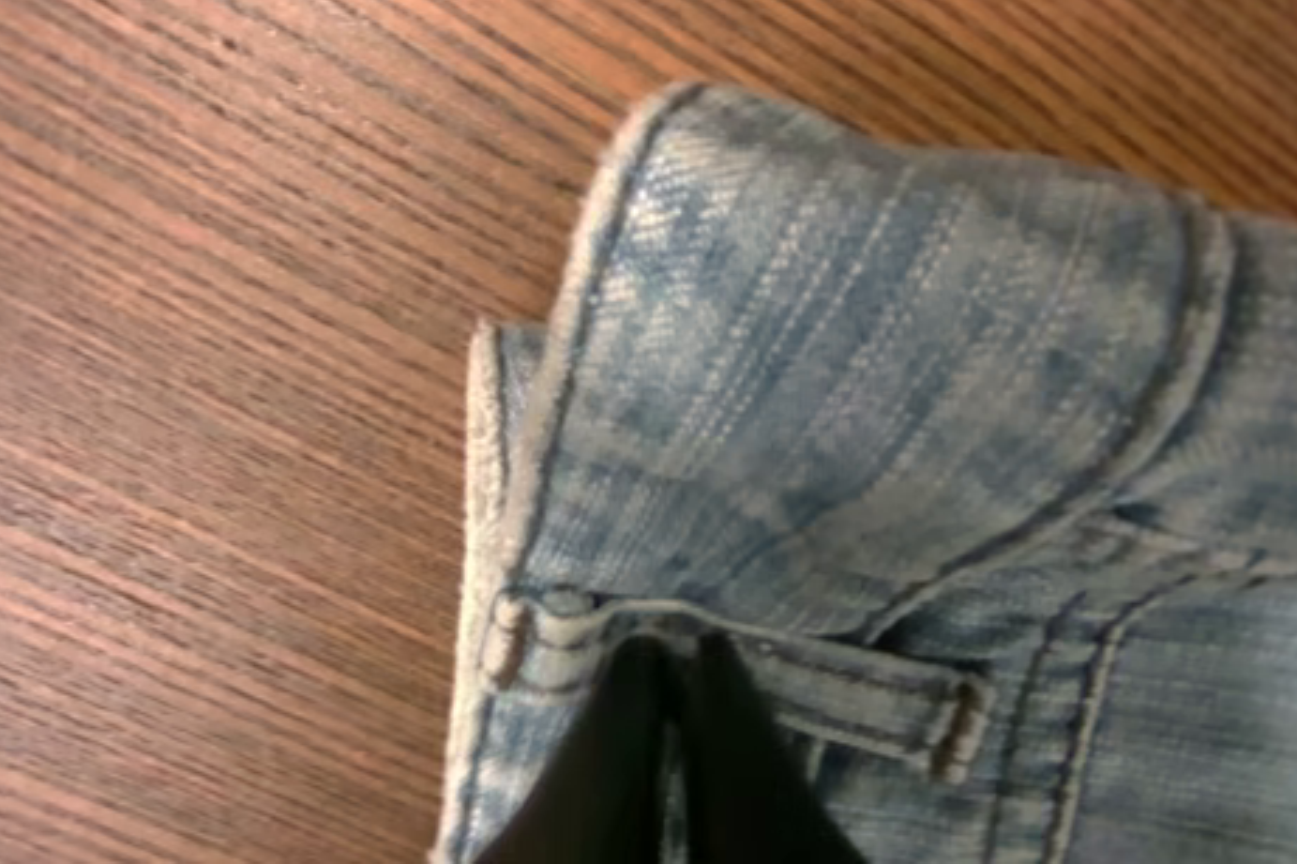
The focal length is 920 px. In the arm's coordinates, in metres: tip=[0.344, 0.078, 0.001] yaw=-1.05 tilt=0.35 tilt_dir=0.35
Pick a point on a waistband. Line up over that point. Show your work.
Waistband: at (910, 358)
Spot straight below the gripper: (665, 615)
Offset right in the picture ≈ 0.023 m
Offset up in the picture ≈ 0.034 m
Picture right, in the arm's axes = (cos(yaw), sin(yaw)) = (cos(-1.05), sin(-1.05)) = (0.498, -0.867)
Picture up, in the arm's axes = (-sin(yaw), cos(yaw)) = (0.867, 0.498)
Move = offset right × picture right + offset up × picture up = 0.023 × (0.498, -0.867) + 0.034 × (0.867, 0.498) = (0.041, -0.003) m
Goal = tip + move = (0.344, 0.078) + (0.041, -0.003) = (0.385, 0.075) m
Distance to move = √(0.041² + (-0.003)²) = 0.041 m
Lined up before the move (within 0.02 m)? 0.041 ≥ 0.02, so no
